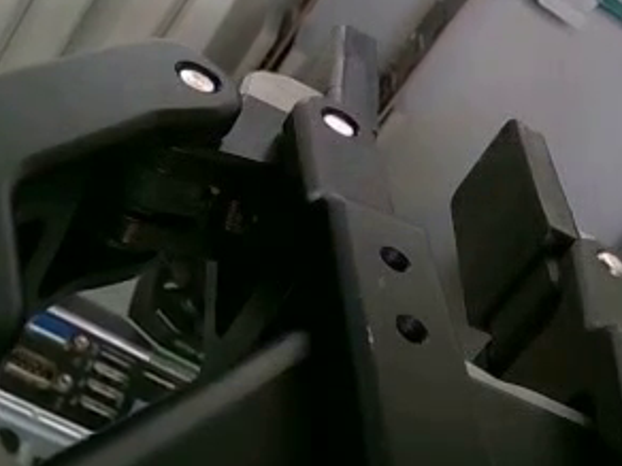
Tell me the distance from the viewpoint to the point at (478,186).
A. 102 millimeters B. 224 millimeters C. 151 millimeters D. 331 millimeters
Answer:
C
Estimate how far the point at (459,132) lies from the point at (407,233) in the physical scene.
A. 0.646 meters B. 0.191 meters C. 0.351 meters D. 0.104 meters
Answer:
B
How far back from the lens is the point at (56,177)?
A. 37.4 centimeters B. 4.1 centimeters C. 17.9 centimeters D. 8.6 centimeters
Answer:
D
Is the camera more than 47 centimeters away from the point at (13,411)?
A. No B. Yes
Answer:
A
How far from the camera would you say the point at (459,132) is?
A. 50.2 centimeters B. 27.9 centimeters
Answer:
B
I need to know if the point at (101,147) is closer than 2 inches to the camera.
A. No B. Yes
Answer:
A
